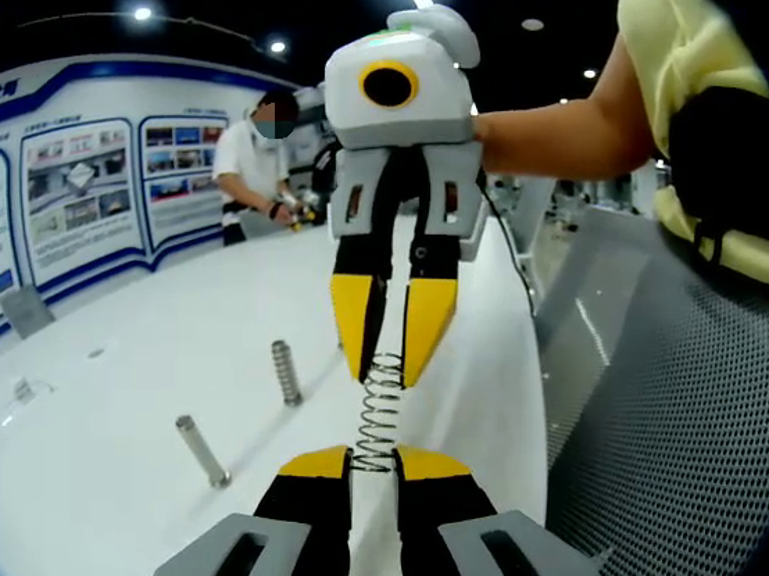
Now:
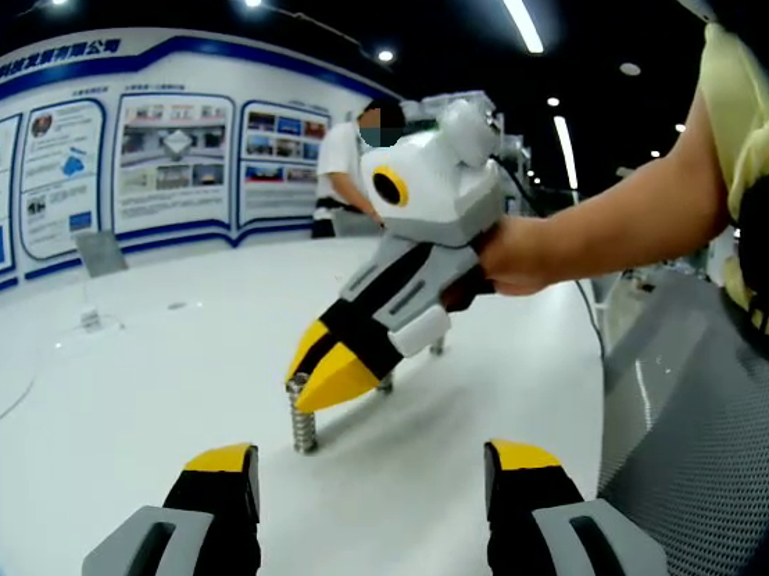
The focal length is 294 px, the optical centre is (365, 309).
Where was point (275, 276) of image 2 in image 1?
[185, 297]
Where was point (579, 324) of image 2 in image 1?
[506, 276]
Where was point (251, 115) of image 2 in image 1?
[149, 132]
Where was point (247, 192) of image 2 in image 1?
[155, 212]
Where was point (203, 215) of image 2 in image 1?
[117, 246]
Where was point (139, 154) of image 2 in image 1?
[45, 197]
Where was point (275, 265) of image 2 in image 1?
[186, 285]
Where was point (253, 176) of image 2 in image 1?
[158, 195]
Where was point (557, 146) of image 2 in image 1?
hidden
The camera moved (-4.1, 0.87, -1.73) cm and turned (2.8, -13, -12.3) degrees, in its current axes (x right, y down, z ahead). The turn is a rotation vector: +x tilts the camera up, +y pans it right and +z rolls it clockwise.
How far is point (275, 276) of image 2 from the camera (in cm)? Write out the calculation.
Same point in image 1: (185, 297)
Lens distortion: too large to triangulate
Estimated depth ~ 65.6 cm
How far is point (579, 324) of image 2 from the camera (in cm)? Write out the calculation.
Same point in image 1: (506, 276)
Lens distortion: too large to triangulate
Estimated depth ~ 43.5 cm
